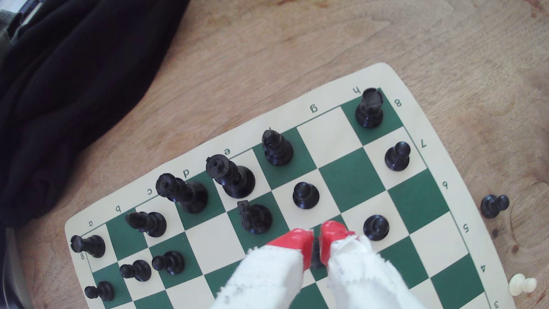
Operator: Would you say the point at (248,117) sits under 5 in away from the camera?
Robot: No
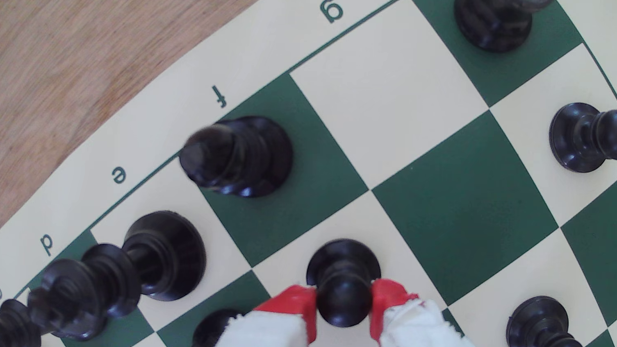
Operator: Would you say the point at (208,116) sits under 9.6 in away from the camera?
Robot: Yes
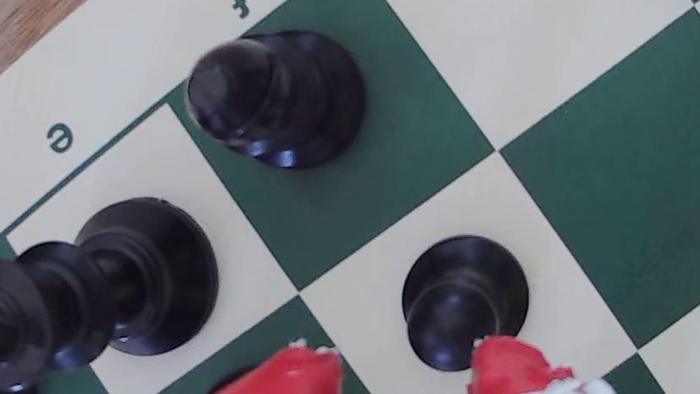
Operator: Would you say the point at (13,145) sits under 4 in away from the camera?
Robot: No
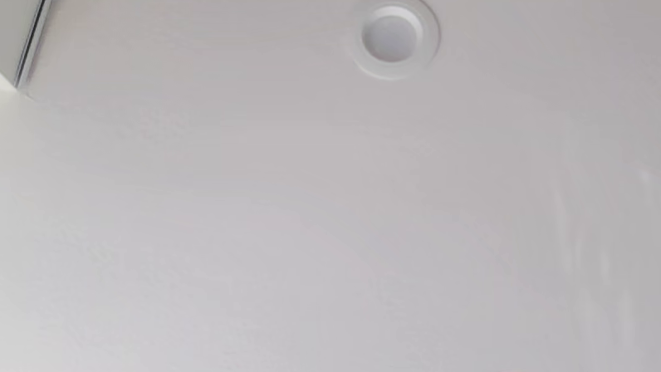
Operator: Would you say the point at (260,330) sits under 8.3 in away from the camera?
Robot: No
